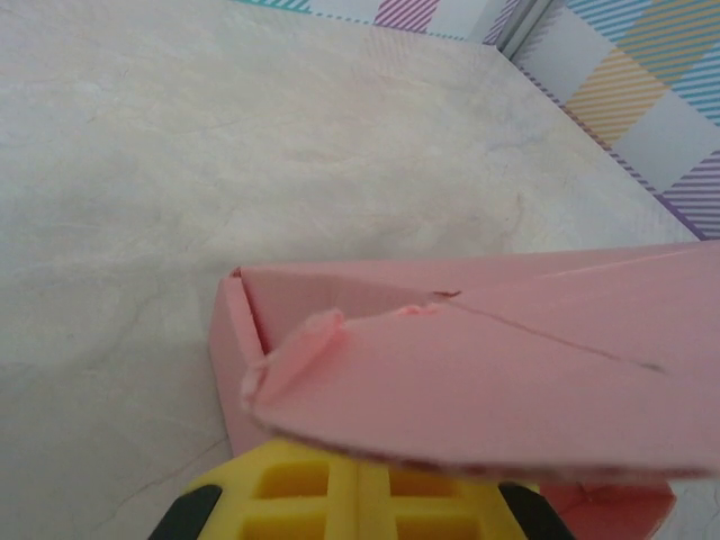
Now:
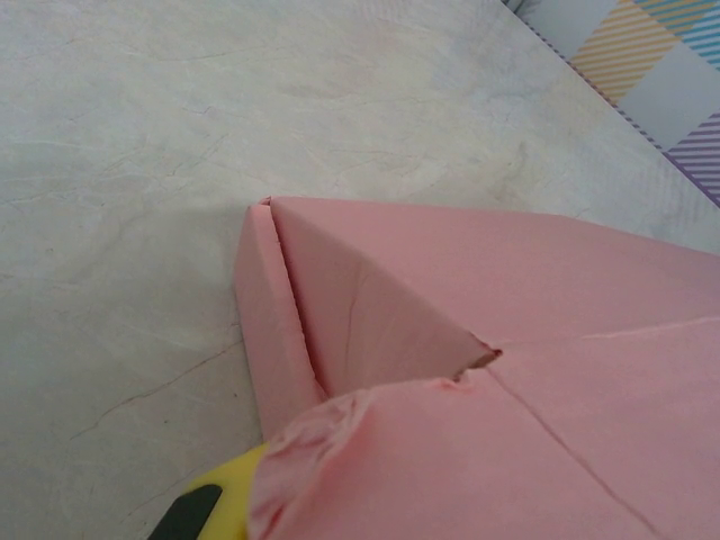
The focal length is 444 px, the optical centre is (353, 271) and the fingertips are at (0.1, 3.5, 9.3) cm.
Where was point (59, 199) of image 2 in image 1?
[79, 283]
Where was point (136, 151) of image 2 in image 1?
[151, 229]
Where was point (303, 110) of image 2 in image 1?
[308, 176]
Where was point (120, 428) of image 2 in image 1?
[136, 517]
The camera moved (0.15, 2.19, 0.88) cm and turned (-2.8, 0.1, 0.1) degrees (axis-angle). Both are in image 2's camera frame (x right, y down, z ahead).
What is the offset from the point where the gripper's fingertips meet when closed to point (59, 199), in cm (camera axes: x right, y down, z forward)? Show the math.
Match in image 1: (79, 283)
Lens distortion: small
Corrected for the turn = (79, 283) rotated by (2.8, -0.1, -0.1) degrees = (78, 262)
Parallax in y = 262 − 199 = 63 px
Pixels from centre = 262 − 271 = -9 px
Depth = (focal length × move down − pixels from centre × move ahead) ÷ parallax = (444 × 2.19 − (-9) × 0.88) ÷ 63 = (972.36 − (-7.92)) ÷ 63 = 980.28 ÷ 63 = 15.6 cm
Right of the camera ≈ -10.5 cm
Down from the camera ≈ -2.6 cm
Offset = (right, down, depth) − fingertips = (-10.5, -2.6, 15.6) − (0.1, 3.5, 9.3) = (-10.6, -6.1, 6.3) cm
Between the fingers? no
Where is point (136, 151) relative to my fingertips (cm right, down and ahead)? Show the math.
Match in image 1: (151, 229)
Lens distortion: small
Corrected for the turn = (151, 229) rotated by (2.8, -0.1, -0.1) degrees = (149, 207)
Parallax in y = 207 − 151 = 56 px
Pixels from centre = 207 − 271 = -64 px
Depth = (focal length × move down − pixels from centre × move ahead) ÷ parallax = (444 × 2.19 − (-64) × 0.88) ÷ 56 = (972.36 − (-56.32)) ÷ 56 = 1028.68 ÷ 56 = 18.4 cm
Right of the camera = (x − centre x) × depth ÷ focal length = (136 − 353) × 18.4 ÷ 444 = -9.0 cm
Down from the camera = (y − centre y) × depth ÷ focal length = (151 − 271) × 18.4 ÷ 444 = -5.0 cm
Offset = (right, down, depth) − fingertips = (-9.0, -5.0, 18.4) − (0.1, 3.5, 9.3) = (-9.1, -8.5, 9.1) cm
Between the fingers? no
